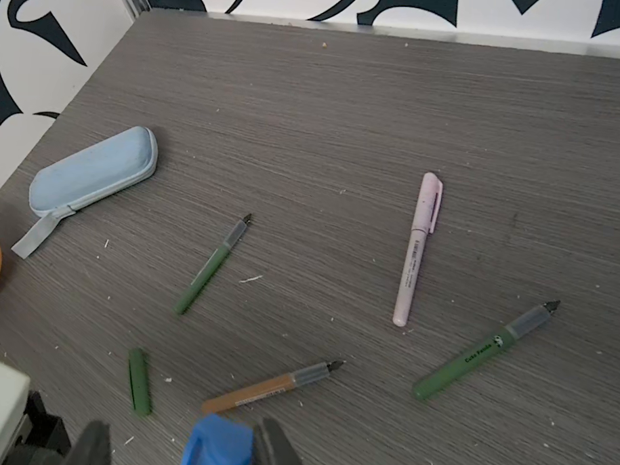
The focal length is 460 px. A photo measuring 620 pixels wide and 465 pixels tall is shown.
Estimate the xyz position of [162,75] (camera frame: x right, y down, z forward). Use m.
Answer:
(-0.221, -0.219, 0.636)

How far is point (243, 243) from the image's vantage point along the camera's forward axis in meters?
0.474

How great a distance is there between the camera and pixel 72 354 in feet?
1.462

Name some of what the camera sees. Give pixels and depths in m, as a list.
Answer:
- capped pink pen (416, 250): 0.430 m
- uncapped orange-brown pen (274, 386): 0.394 m

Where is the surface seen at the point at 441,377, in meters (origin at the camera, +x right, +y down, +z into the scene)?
(0.089, 0.097, 0.384)

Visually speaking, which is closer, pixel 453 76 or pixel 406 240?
pixel 406 240

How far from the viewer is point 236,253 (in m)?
0.469

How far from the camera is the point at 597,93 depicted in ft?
1.589

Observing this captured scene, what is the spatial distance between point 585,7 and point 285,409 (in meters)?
0.457

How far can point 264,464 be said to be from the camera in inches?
3.41

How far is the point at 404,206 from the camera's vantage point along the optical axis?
46.2cm

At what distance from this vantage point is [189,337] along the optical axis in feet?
1.423

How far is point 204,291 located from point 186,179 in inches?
5.66

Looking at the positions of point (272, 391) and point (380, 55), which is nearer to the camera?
point (272, 391)

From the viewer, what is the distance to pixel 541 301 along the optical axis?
0.405 m

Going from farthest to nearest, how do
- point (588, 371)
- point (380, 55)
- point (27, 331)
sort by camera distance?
point (380, 55)
point (27, 331)
point (588, 371)

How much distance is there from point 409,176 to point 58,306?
0.398m

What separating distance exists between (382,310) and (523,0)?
13.45 inches
